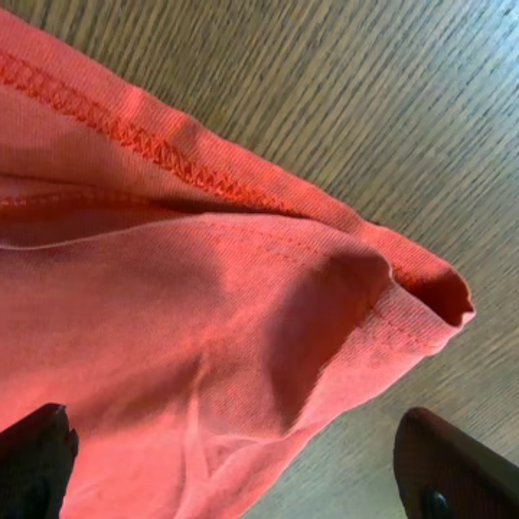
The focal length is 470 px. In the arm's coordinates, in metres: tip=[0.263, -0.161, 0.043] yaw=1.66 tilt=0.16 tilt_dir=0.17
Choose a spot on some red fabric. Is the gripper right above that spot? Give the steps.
Red fabric: pixel (46, 250)
Where the gripper would land: (232, 279)
Error right in the image ≈ -0.051 m
Error up in the image ≈ 0.012 m
Image right, in the arm's axes = (cos(yaw), sin(yaw)) = (cos(1.66), sin(1.66)) = (-0.089, 0.996)
Image up, in the arm's axes = (-sin(yaw), cos(yaw)) = (-0.996, -0.089)
Move = error right * image right + error up * image up = -0.051 * (-0.089, 0.996) + 0.012 * (-0.996, -0.089) = (-0.007, -0.052) m
New position = tip + move = (0.263, -0.161) + (-0.007, -0.052) = (0.256, -0.213) m
Length of the move = sqrt((-0.007)^2 + (-0.052)^2) = 0.052 m
Lined up (within 0.02 m)? 0.052 >= 0.02, so no
